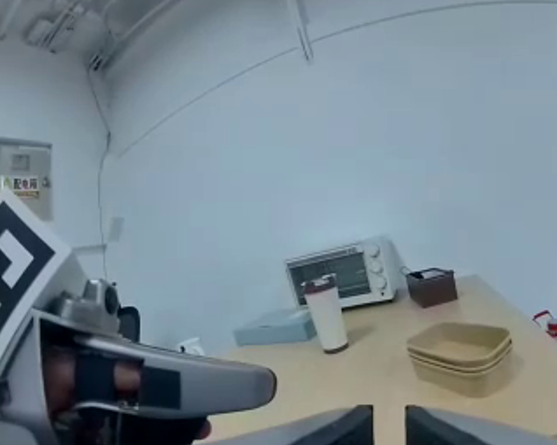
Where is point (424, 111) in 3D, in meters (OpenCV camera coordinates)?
(0.621, -0.545, 1.081)

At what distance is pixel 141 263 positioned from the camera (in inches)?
82.02

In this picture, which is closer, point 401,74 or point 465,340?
point 465,340

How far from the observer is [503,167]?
87.9cm

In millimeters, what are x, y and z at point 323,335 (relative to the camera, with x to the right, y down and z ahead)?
(97, 276, 614)

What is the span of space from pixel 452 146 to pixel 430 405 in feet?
3.645

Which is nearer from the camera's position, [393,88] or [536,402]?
[536,402]

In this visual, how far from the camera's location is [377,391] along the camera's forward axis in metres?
0.357

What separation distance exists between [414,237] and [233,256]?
3.285 ft

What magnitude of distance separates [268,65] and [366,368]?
5.371 feet

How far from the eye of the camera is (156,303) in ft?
6.537

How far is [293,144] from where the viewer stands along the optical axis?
1.415 m

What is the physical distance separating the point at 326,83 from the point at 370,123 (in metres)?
0.341

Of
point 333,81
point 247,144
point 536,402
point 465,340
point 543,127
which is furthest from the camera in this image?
point 247,144

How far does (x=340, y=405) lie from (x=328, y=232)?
97.3cm

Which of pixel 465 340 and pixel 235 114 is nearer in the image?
pixel 465 340

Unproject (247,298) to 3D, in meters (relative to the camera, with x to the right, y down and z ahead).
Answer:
(-0.187, 0.423, 1.535)

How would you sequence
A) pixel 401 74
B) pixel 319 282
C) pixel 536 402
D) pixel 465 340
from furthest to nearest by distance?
1. pixel 401 74
2. pixel 319 282
3. pixel 465 340
4. pixel 536 402

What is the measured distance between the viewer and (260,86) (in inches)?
61.46

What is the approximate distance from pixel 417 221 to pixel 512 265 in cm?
48.1

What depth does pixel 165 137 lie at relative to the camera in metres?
1.967

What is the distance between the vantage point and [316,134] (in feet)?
4.438

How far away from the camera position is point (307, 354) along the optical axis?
651 mm
